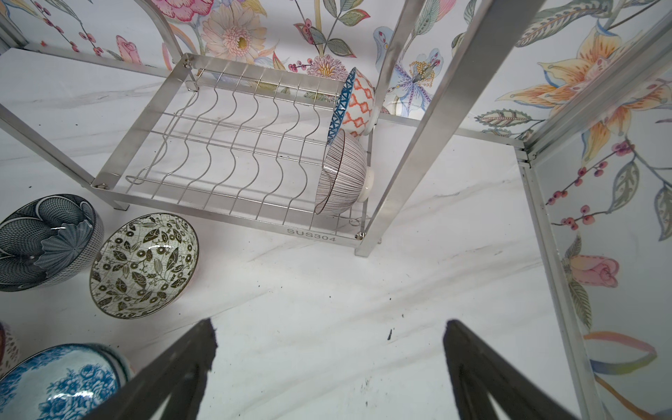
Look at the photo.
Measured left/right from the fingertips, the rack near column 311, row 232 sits 18 mm left.
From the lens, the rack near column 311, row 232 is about 313 mm away.
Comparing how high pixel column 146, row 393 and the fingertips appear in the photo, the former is lower.
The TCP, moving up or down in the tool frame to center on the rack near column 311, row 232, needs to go 90 mm down.
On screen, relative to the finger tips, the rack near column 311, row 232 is higher.
